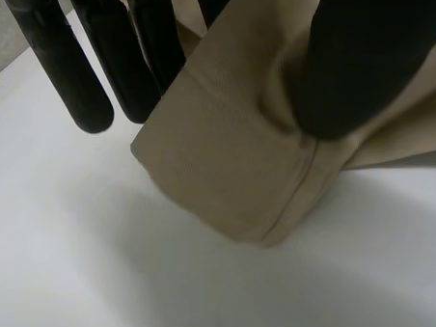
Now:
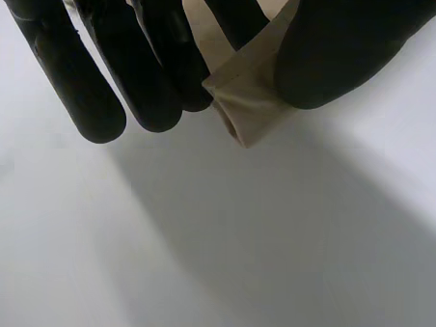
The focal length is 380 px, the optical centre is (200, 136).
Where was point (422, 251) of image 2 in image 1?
out of view
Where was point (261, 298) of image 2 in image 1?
out of view
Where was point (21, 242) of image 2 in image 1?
out of view
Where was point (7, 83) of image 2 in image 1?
[48, 265]
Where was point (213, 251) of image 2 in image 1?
out of view
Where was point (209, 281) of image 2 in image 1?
out of view
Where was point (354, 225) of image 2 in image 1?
out of view
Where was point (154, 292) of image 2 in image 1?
out of view
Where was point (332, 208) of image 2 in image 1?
out of view
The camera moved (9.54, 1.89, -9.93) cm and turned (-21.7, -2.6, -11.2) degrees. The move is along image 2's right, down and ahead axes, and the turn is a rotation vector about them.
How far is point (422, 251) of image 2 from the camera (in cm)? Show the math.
Same point in image 1: out of view, so can't triangulate
Estimated depth: about 22.5 cm
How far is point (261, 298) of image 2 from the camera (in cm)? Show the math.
Same point in image 1: out of view, so can't triangulate
Estimated depth: about 23.8 cm
